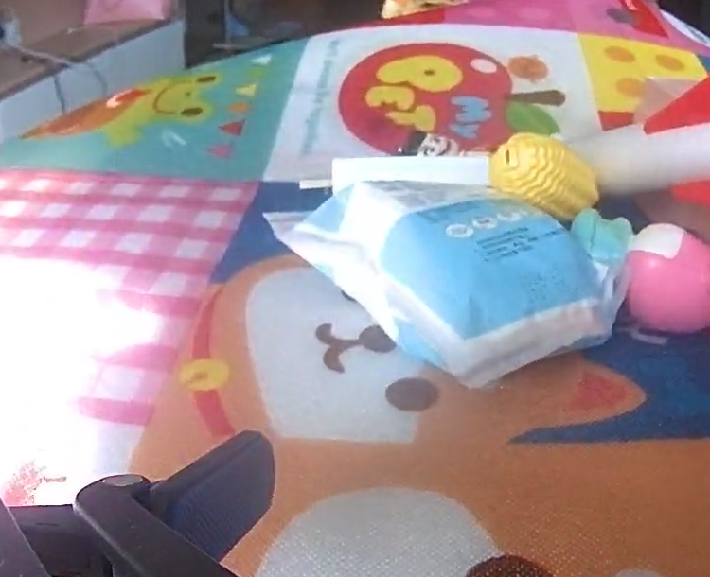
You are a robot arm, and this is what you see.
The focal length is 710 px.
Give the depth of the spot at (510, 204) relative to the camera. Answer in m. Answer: 0.244
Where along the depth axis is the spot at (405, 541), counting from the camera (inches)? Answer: 6.9
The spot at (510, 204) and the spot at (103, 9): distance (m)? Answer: 2.494
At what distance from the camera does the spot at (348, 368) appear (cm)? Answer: 24.0
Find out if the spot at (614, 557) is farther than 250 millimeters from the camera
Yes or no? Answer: No.
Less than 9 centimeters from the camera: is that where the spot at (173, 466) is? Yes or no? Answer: No.
